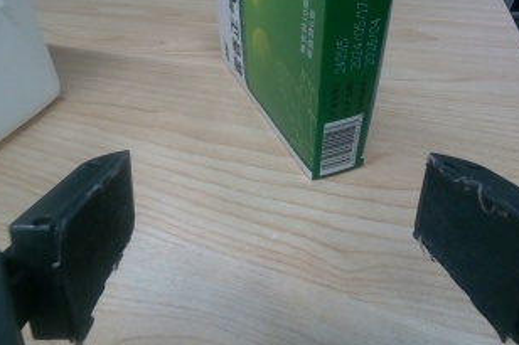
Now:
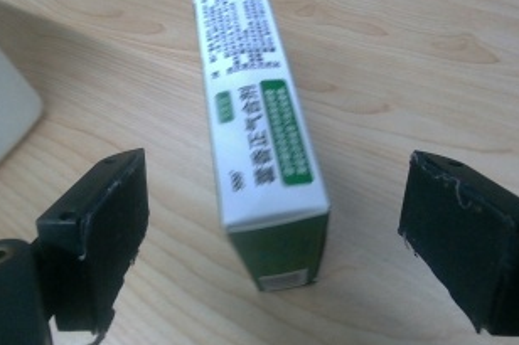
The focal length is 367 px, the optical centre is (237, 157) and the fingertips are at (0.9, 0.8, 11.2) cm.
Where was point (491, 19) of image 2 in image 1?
[421, 21]
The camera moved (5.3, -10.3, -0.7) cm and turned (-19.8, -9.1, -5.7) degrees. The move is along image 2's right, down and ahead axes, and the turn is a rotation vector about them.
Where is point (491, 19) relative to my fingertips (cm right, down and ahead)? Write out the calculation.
In image 1: (421, 21)
Lens distortion: small
Without the rotation = (421, 21) rotated by (19.8, 9.1, 5.7) degrees = (583, -151)
Parallax in y = -151 - 19 = -170 px
Pixels from centre = -151 - 157 = -308 px
Depth = (focal length × move down - pixels from centre × move ahead) / parallax = (367 × (-10.3) - (-308) × (-0.7)) / (-170) = (-3780.1 - 215.6) / (-170) = -3995.7 / (-170) = 23.5 cm
Right of the camera ≈ 16.4 cm
Down from the camera ≈ -9.0 cm
From the fingertips = (right, down, depth) - fingertips = (16.4, -9.0, 23.5) - (0.9, 0.8, 11.2) = (15.5, -9.8, 12.3) cm
Is that point where the fingertips would close? no
